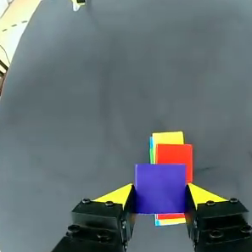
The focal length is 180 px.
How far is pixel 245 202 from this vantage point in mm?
207

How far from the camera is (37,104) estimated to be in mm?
314

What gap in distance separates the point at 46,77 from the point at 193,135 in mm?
296

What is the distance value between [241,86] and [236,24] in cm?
17.3

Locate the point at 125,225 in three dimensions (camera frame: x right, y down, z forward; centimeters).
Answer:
(-0.3, 5.8, 9.4)

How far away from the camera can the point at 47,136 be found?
11.47 inches

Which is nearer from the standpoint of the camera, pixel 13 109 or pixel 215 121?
pixel 215 121

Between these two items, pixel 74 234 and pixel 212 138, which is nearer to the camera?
pixel 74 234

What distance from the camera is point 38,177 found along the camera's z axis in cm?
27.3

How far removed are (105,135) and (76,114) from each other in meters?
0.06

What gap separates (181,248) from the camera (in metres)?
0.21

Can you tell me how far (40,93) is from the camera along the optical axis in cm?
32.0

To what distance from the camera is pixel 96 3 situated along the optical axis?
1.238 ft

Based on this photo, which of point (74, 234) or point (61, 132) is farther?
point (61, 132)

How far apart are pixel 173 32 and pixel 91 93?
19.8cm

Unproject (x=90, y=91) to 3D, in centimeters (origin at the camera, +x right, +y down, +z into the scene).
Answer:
(-6.2, -5.8, 30.1)

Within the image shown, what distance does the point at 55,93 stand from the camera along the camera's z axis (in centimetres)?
31.3

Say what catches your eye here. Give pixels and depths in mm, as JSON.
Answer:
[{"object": "purple cube", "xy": [160, 186], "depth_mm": 119}]
